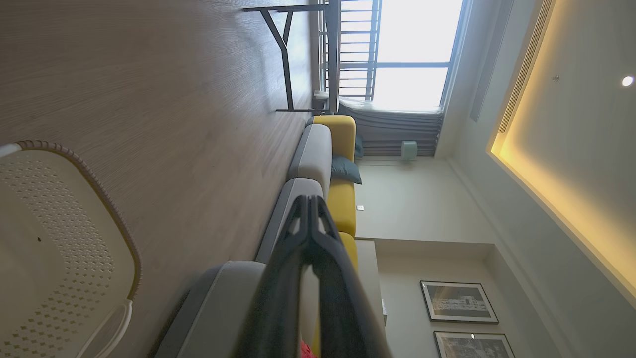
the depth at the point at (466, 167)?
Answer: About 323.5 cm.
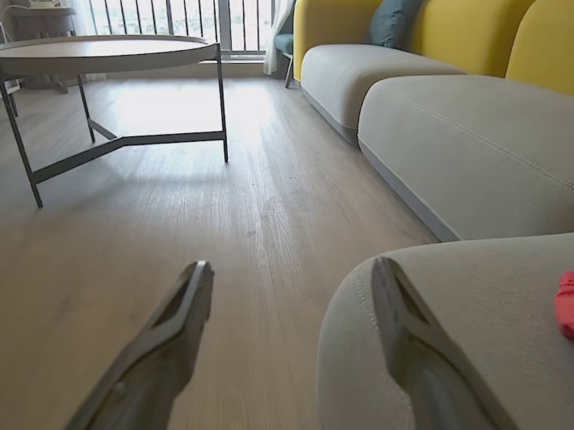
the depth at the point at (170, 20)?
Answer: About 316.5 cm.
